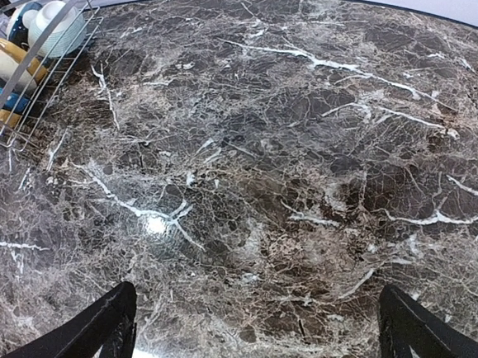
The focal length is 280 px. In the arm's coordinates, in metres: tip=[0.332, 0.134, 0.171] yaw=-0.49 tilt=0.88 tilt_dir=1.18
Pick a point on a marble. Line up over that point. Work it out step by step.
Marble: at (261, 159)
Where the gripper would land: (280, 290)
Gap right in the picture ~ -0.016 m
Gap up in the picture ~ 0.131 m
Picture right, in the arm's axes = (cos(yaw), sin(yaw)) = (cos(-0.49), sin(-0.49)) = (0.882, -0.471)
Picture up, in the arm's axes = (-sin(yaw), cos(yaw)) = (0.471, 0.882)
Move = gap right * picture right + gap up * picture up = -0.016 * (0.882, -0.471) + 0.131 * (0.471, 0.882) = (0.048, 0.123) m
Goal = tip + move = (0.332, 0.134) + (0.048, 0.123) = (0.380, 0.257) m
Distance to move = sqrt(0.048**2 + 0.123**2) = 0.132 m
Lined up to begin with (within 0.02 m)? 0.132 >= 0.02, so no
